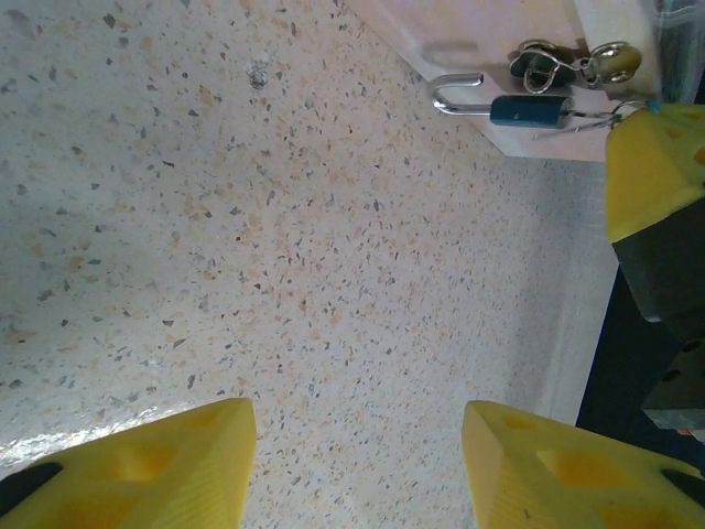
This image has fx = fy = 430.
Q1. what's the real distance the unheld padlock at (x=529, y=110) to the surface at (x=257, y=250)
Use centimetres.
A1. 10.9 cm

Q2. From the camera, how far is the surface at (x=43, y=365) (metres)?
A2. 0.100 m

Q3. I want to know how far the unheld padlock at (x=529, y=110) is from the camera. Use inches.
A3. 6.1 in

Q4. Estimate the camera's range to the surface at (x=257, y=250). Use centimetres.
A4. 13.9 cm

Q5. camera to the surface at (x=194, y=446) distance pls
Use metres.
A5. 0.069 m

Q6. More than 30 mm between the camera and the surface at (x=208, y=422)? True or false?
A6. true

